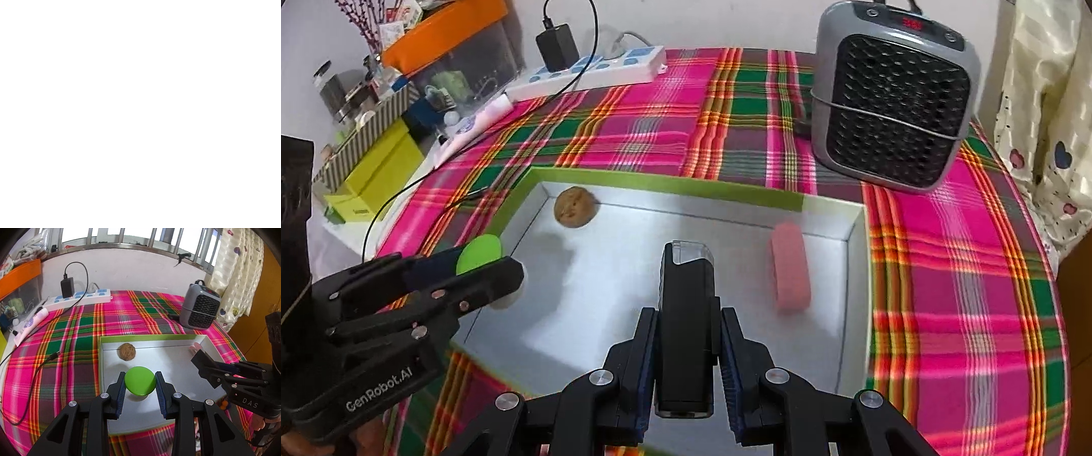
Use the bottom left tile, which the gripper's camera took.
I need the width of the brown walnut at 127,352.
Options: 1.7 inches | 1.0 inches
1.0 inches
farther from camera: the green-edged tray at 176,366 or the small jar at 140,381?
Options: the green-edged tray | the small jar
the green-edged tray
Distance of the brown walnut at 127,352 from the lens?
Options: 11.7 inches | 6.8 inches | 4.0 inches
6.8 inches
